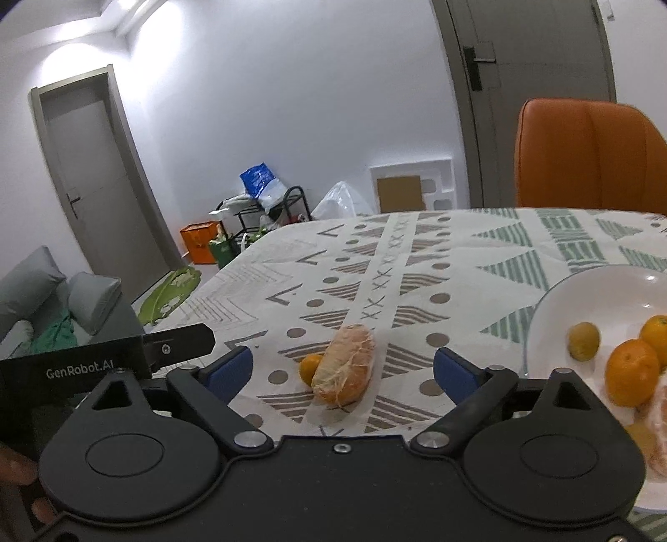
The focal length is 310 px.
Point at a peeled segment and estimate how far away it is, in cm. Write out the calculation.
Pixel: (344, 365)
Edges: (323, 354), (370, 377)
Size in the image = √((370 - 323)² + (377 - 354)²) = 52 px
Real size ≈ 3.8 cm
Distance = focal length · real size / size in the image = 310 · 3.8 / 52 = 22.7 cm
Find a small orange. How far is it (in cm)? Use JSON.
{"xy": [311, 368], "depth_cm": 22.1}
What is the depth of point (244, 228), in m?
2.130
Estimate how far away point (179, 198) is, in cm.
235.6
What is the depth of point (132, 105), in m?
1.860
